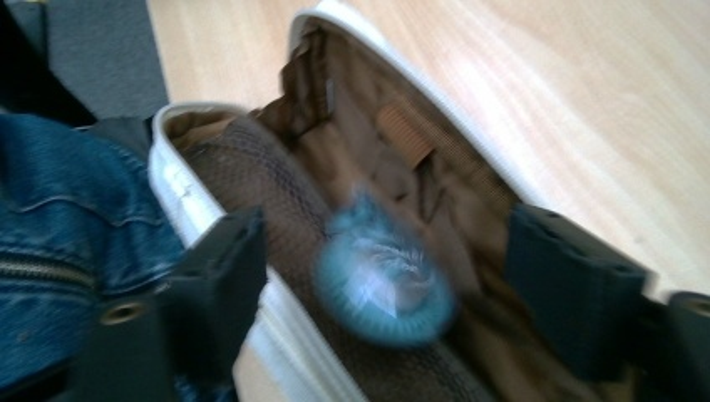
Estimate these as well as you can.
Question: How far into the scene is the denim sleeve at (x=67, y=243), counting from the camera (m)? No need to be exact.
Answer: Approximately 0.18 metres.

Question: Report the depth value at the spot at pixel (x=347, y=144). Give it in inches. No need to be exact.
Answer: 8 inches or so.

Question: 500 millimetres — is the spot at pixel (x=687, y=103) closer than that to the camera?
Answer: yes

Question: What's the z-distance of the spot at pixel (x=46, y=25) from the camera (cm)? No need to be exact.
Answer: Looks like 96 centimetres.

